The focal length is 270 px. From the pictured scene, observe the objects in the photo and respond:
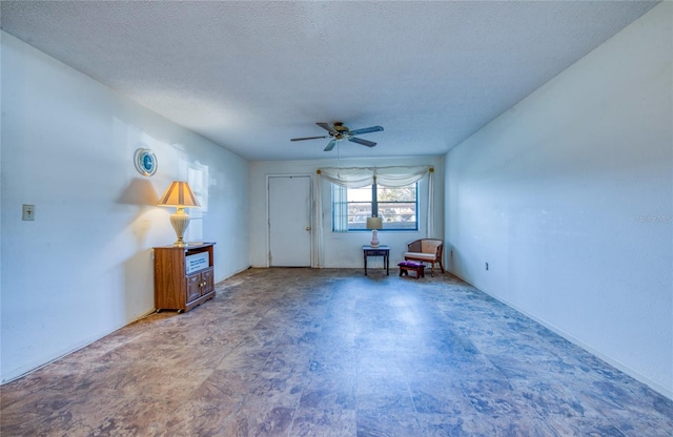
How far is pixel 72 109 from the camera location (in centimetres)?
232

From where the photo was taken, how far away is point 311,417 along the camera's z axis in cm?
153

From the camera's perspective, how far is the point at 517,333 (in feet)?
8.36

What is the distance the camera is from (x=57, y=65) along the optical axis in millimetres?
2205

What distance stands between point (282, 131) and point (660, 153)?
12.4 feet

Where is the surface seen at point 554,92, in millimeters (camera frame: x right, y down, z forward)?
(2063, -1188, 2510)

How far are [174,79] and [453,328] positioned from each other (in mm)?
3638

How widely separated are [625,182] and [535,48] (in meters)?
1.19

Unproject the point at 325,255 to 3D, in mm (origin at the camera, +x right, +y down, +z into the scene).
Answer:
(-248, 837, 5953)

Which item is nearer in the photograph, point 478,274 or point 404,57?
point 404,57

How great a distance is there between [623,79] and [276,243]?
5634 millimetres

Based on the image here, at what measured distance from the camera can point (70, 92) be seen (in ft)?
7.59

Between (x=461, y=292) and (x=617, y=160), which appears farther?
(x=461, y=292)

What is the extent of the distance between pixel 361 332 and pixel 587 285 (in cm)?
197

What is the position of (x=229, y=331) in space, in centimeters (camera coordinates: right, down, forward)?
(-108, 114, 268)

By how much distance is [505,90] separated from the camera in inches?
108

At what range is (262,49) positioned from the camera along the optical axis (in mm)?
2049

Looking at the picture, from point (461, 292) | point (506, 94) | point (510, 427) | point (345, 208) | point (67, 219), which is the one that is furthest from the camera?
point (345, 208)

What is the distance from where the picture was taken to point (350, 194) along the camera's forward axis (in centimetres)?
596

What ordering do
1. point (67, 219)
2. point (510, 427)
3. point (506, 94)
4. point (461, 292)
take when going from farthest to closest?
point (461, 292) > point (506, 94) > point (67, 219) > point (510, 427)

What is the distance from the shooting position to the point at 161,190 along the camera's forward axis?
3.37m

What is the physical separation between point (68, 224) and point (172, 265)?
3.54ft

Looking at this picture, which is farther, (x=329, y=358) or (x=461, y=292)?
(x=461, y=292)
